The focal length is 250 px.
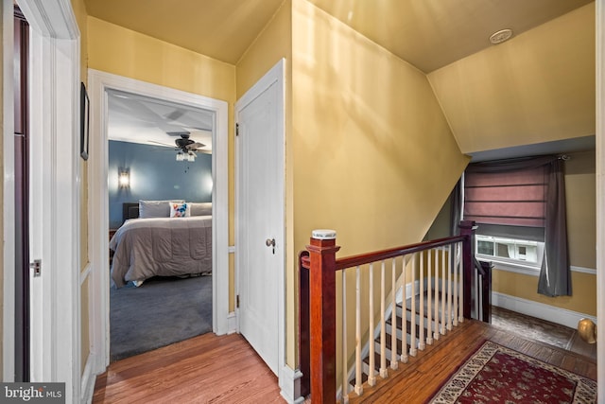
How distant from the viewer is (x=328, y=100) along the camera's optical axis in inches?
69.7

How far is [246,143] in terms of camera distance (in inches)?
85.8

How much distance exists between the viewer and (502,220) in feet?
13.2

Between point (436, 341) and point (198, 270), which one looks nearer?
point (436, 341)

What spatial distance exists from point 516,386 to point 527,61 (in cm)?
246

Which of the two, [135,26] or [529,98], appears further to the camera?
[529,98]

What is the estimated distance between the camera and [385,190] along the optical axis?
222cm

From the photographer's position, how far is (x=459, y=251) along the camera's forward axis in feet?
8.34

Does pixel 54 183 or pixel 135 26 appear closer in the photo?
pixel 54 183

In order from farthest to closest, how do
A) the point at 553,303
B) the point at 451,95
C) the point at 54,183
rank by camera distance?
1. the point at 553,303
2. the point at 451,95
3. the point at 54,183

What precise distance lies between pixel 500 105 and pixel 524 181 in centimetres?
208

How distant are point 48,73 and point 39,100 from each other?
0.14m

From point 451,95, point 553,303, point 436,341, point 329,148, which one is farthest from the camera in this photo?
point 553,303

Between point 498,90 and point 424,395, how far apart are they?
2.65 meters

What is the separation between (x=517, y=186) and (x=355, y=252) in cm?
355

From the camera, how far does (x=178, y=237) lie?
12.9 ft

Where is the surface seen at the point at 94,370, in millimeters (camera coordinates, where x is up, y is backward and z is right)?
(-1151, -1700, -1426)

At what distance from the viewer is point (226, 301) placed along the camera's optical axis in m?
2.31

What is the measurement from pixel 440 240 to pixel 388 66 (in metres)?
1.61

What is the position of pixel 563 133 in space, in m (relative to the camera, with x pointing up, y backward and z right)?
(0.66, -2.40, 2.52)

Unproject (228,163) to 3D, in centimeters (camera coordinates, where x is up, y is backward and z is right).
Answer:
(36, -233, -69)

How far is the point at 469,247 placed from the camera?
8.13 ft

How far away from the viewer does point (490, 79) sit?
91.4 inches
